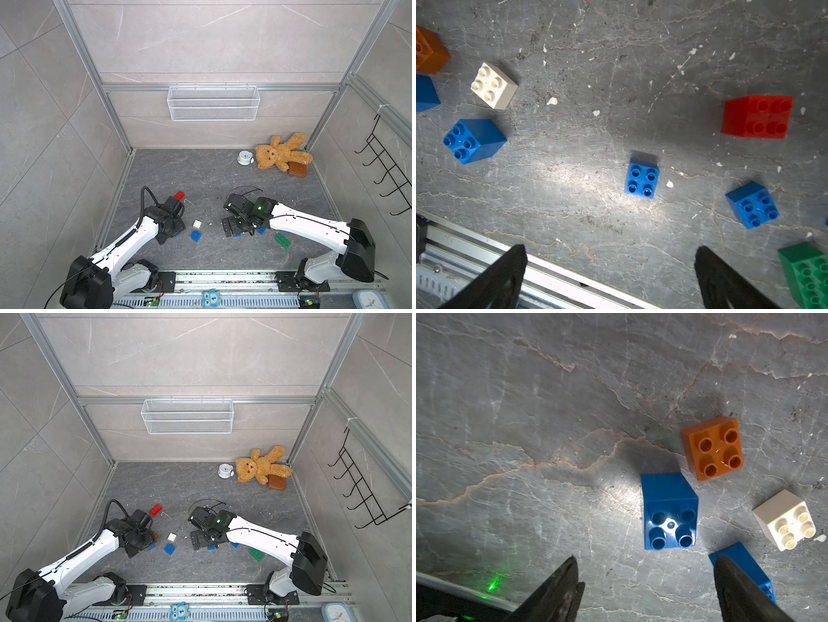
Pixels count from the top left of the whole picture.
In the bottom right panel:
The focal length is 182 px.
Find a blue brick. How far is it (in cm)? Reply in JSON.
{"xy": [669, 511], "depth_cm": 10.2}
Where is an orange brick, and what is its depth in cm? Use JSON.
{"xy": [711, 448], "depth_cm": 10.9}
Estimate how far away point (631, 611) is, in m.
0.179
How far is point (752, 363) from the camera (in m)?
0.119
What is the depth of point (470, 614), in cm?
14.3
